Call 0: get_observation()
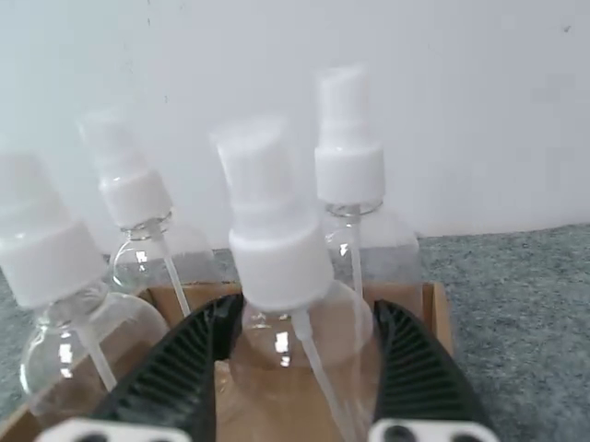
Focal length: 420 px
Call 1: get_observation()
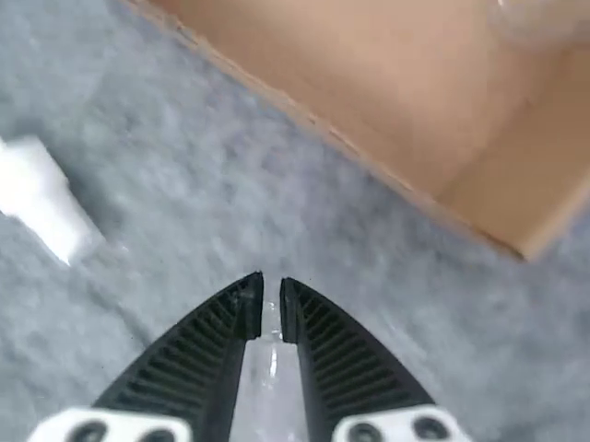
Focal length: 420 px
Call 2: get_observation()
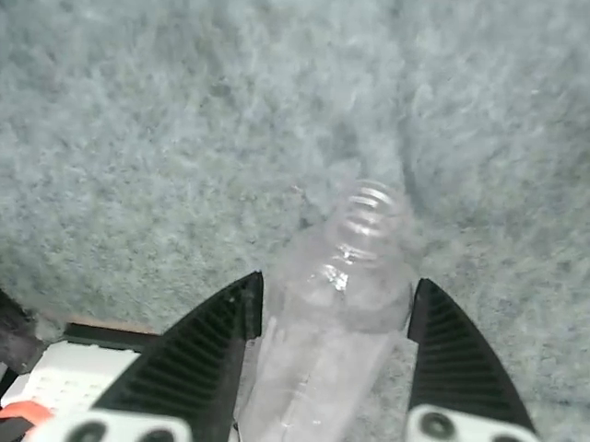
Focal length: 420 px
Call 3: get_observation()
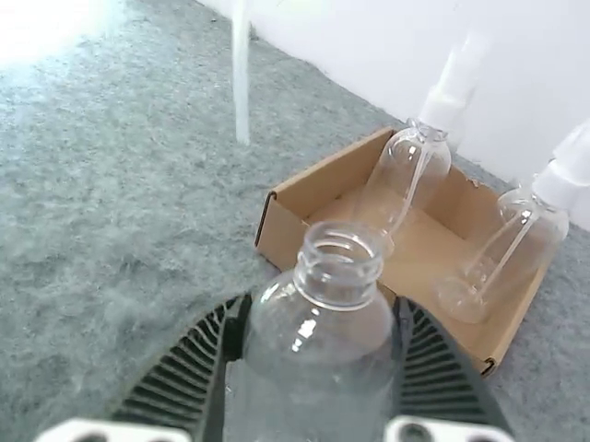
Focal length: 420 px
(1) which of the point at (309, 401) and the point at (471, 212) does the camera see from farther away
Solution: the point at (471, 212)
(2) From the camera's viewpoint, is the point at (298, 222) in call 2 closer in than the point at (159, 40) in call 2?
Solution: no
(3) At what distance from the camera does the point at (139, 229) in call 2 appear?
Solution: ~15.3 cm
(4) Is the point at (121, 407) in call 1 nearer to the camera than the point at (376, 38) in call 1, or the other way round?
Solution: the point at (121, 407) in call 1
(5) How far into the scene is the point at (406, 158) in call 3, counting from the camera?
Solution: ~24.7 cm
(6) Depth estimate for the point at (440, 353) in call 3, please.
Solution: ~10.0 cm
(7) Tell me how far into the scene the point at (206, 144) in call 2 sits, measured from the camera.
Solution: ~13.1 cm
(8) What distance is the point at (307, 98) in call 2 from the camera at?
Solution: ~11.9 cm
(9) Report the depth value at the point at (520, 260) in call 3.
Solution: ~24.4 cm
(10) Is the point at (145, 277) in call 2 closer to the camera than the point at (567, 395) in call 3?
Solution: yes
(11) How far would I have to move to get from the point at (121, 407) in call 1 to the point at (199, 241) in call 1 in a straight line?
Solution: ~8.6 cm
